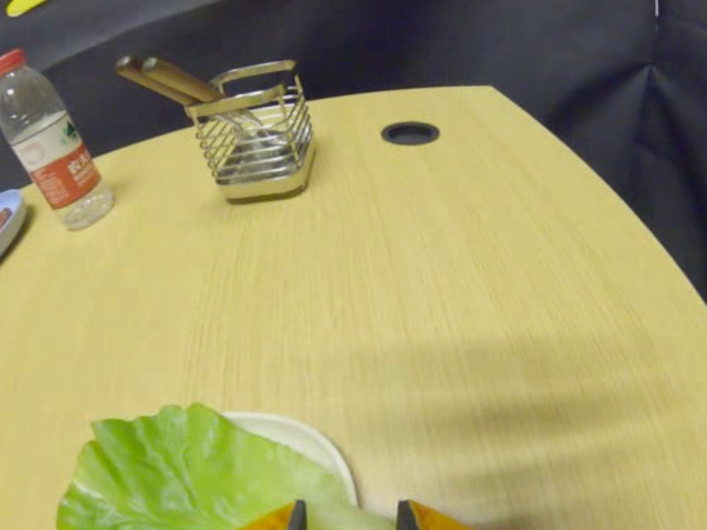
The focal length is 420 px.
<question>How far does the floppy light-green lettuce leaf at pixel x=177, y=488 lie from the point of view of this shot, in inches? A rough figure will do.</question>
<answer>5 in</answer>
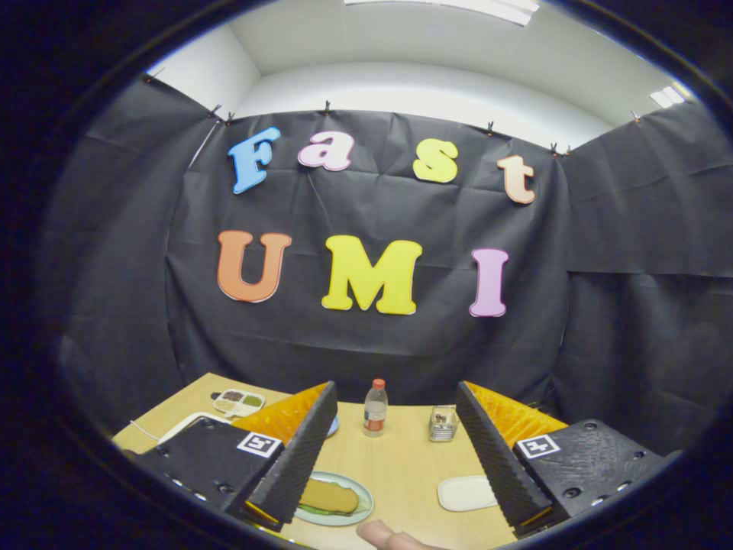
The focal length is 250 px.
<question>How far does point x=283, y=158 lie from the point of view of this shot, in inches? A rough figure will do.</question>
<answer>34 in</answer>
